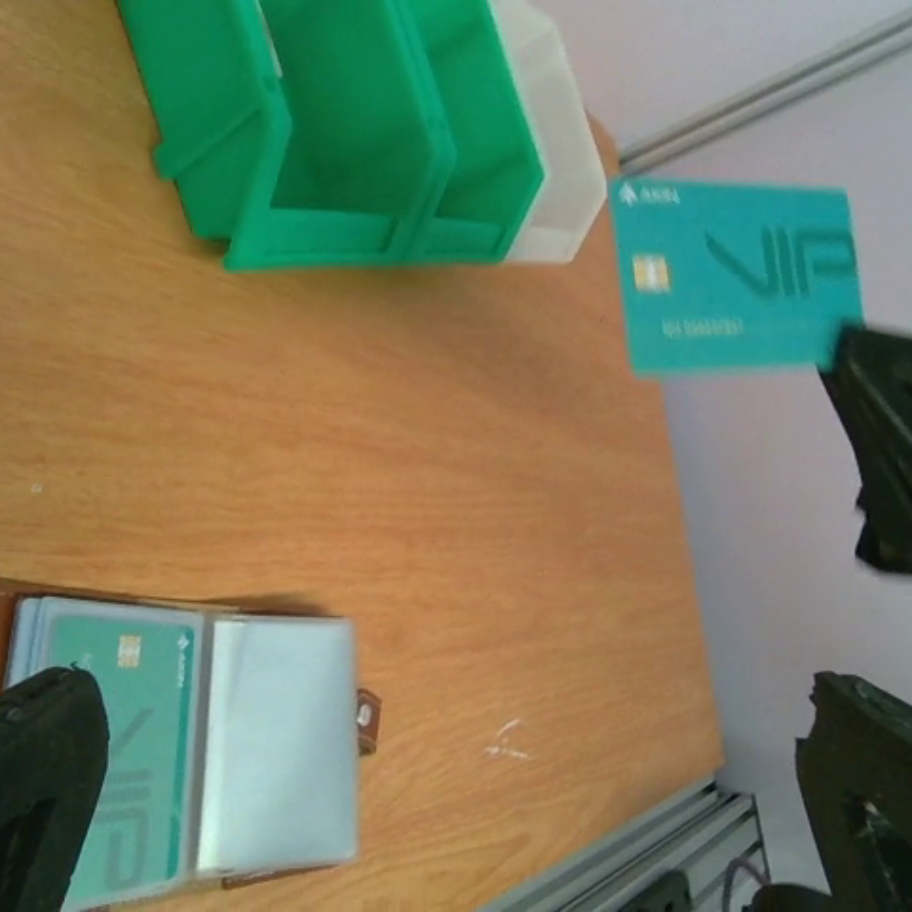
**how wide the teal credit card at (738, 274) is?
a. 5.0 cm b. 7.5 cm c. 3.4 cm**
a

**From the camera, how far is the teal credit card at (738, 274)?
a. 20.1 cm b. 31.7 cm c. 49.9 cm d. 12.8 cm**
a

